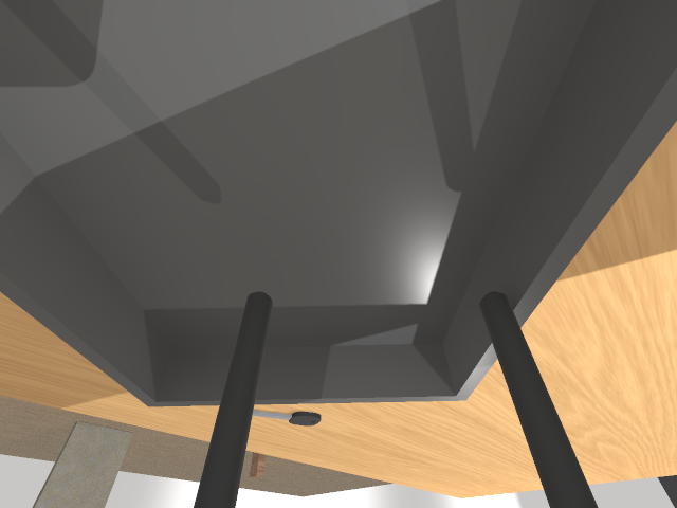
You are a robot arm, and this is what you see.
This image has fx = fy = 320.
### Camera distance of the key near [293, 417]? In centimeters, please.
Depth: 24.9 cm.

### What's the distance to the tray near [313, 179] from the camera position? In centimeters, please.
I'd say 9.4 cm.

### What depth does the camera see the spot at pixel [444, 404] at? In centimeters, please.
24.3 cm or so.

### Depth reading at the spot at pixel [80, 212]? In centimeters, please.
Somewhere near 10.2 cm.

